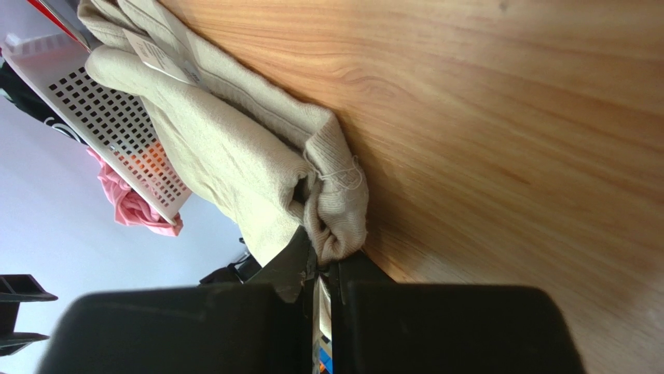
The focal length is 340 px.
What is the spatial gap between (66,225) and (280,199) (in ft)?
2.757

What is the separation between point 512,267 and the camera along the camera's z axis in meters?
0.075

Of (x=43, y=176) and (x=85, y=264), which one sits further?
(x=85, y=264)

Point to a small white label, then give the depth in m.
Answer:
[160, 58], 0.156 m

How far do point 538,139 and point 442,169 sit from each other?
0.077ft

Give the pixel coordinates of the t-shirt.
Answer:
(234, 156)

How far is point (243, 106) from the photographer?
12.9cm

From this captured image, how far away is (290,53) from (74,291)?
973 millimetres

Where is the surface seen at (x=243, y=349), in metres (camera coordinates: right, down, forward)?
(-0.008, 0.015, 0.031)

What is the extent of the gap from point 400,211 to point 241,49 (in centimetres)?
7.5

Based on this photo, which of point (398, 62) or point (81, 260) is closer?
point (398, 62)

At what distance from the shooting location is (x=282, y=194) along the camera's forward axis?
0.351ft

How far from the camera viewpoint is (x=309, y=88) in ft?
0.309

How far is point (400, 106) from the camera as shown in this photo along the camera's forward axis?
69mm

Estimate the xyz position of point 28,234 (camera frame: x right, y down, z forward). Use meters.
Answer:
(-0.625, 0.101, 0.692)

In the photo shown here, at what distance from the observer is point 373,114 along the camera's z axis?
7.7 centimetres

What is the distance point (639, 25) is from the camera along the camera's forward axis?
3.2 cm

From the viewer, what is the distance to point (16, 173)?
639 mm

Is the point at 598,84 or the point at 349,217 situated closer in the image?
the point at 598,84
